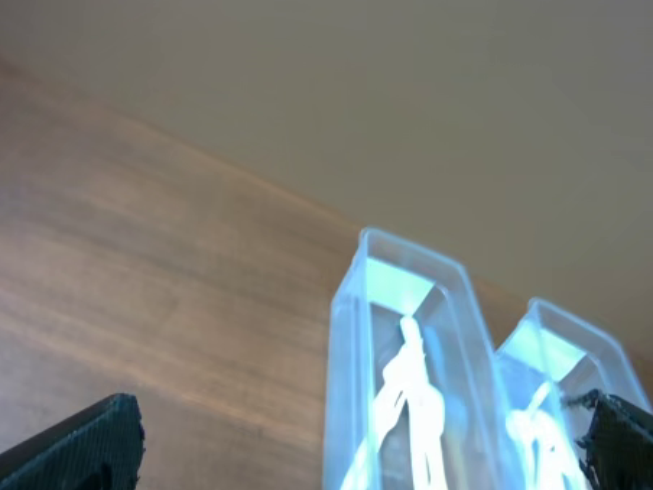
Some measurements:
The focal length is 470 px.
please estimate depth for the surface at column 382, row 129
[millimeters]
Depth: 613 millimeters.
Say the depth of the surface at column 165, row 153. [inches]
24.5 inches, roughly.
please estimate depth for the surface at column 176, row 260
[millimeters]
The depth is 482 millimeters.
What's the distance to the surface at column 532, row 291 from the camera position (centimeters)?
About 72.5 centimeters from the camera.
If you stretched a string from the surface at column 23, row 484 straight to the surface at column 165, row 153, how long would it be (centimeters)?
Estimated: 59.6 centimeters.
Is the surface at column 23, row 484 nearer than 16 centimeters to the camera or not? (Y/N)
Y
